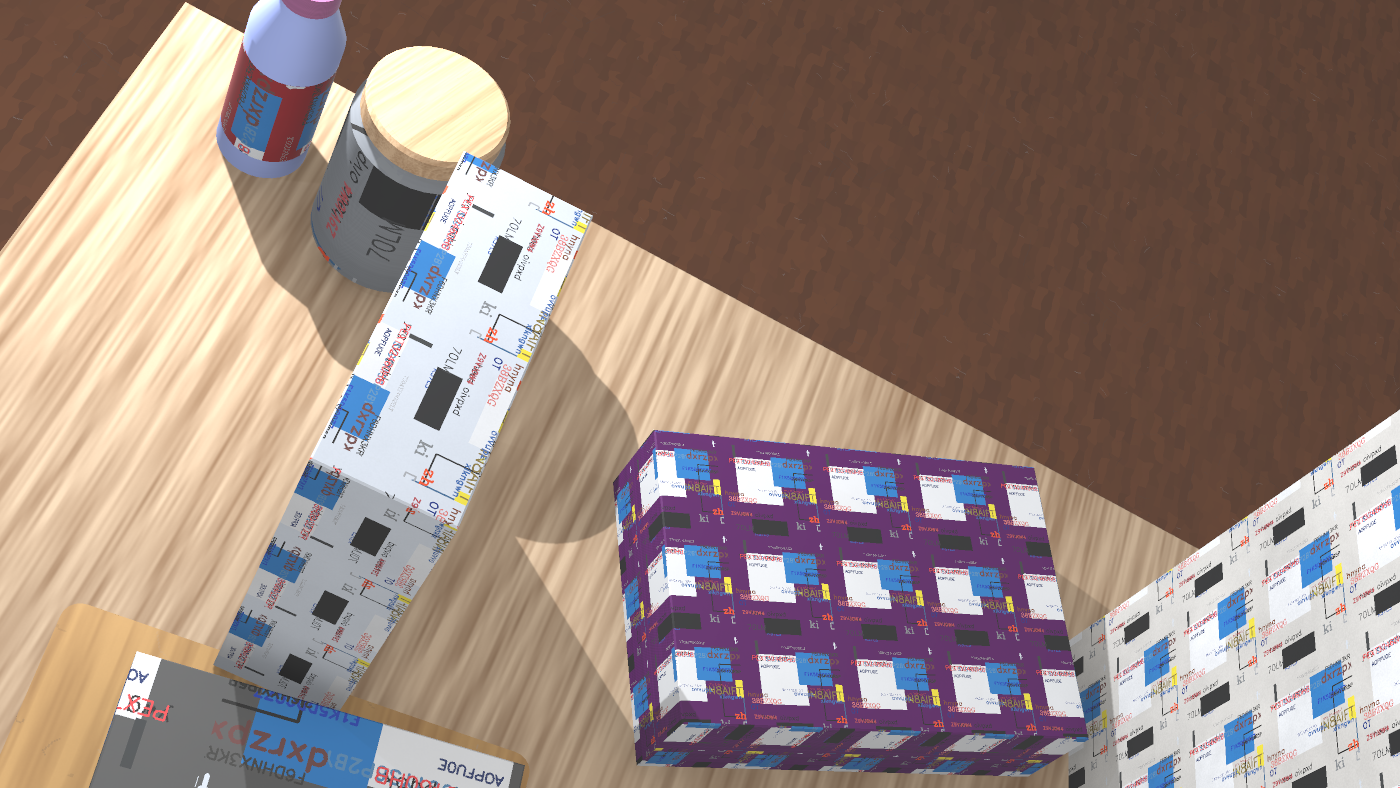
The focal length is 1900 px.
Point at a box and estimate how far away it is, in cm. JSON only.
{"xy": [406, 436], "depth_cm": 71.2}
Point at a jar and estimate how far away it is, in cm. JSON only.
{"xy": [403, 158], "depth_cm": 89.7}
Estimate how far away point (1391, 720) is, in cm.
77.7
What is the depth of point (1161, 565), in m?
1.104
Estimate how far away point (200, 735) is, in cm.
80.3
